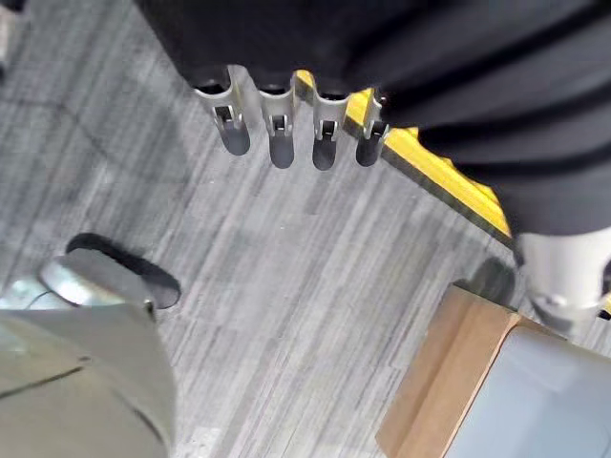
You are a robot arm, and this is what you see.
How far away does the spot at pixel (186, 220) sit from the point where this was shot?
Estimated at 54.3 cm.

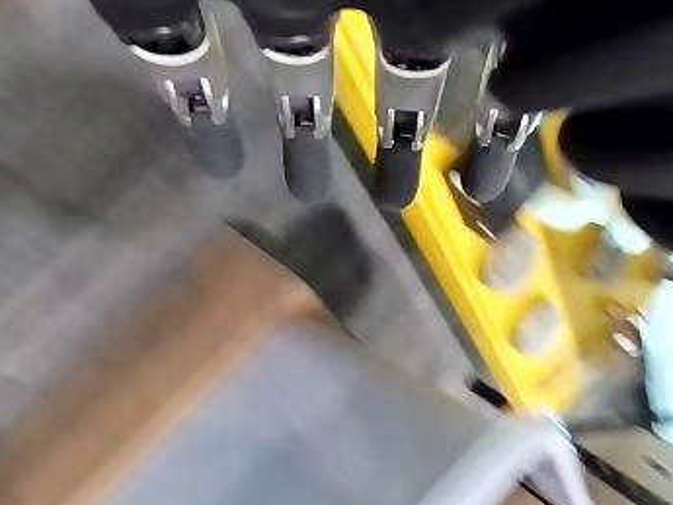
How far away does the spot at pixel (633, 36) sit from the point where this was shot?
Estimated at 5.7 cm.

